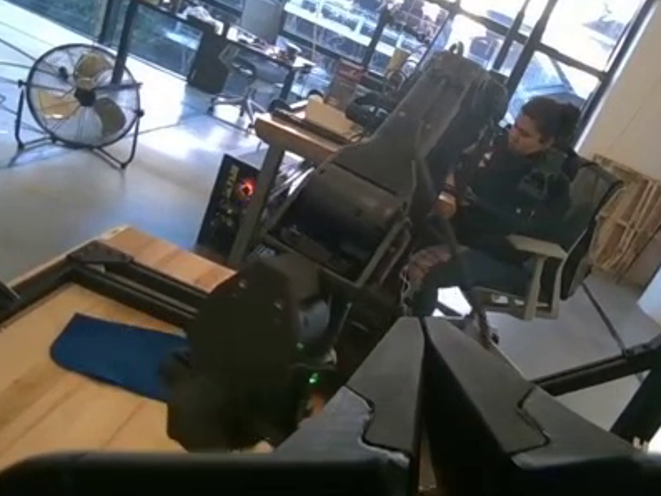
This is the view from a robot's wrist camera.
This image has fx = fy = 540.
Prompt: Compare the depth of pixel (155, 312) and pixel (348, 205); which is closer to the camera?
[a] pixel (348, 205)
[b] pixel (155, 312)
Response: [a] pixel (348, 205)

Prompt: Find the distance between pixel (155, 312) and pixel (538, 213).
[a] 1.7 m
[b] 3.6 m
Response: [a] 1.7 m

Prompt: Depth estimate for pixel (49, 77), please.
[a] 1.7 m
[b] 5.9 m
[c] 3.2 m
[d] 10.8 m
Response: [c] 3.2 m

